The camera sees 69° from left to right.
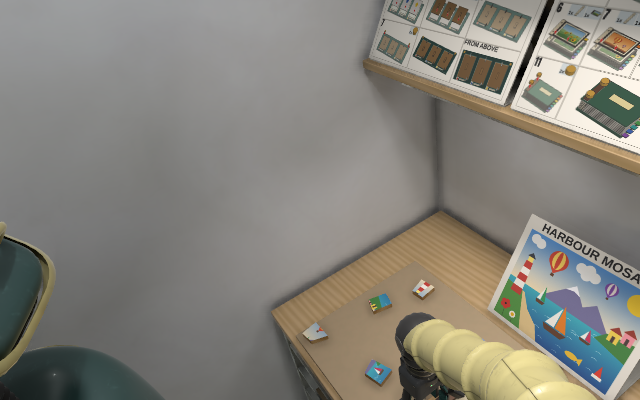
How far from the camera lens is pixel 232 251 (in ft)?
3.990

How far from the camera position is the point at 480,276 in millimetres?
1319

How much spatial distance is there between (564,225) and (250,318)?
34.49 inches

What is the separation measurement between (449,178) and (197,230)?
2.603 feet

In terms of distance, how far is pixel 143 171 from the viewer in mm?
997

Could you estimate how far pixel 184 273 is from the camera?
45.97 inches

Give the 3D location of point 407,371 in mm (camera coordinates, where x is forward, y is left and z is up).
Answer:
(878, -164, -322)

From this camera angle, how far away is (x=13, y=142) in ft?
2.776

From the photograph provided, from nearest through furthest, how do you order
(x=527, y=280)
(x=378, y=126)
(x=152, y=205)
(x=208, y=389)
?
1. (x=152, y=205)
2. (x=527, y=280)
3. (x=378, y=126)
4. (x=208, y=389)

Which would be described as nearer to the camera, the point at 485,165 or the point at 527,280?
the point at 527,280

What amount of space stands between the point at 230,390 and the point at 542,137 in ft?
3.807

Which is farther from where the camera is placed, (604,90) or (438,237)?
(438,237)

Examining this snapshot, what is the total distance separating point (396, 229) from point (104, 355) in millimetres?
1038

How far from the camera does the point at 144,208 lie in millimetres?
1035

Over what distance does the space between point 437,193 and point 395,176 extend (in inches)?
8.78

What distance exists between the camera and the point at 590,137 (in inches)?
28.61

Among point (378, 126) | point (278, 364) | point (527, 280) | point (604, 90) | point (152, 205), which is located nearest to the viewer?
point (604, 90)

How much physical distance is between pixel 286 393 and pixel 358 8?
1244 millimetres

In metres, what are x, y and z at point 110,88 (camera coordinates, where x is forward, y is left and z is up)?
(0.891, 0.399, 0.212)

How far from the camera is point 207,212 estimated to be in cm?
112.5

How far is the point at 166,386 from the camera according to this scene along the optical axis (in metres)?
1.303

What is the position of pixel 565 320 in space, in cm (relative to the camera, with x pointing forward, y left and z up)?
(105.7, -55.5, -27.2)

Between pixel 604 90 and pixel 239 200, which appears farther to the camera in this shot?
pixel 239 200
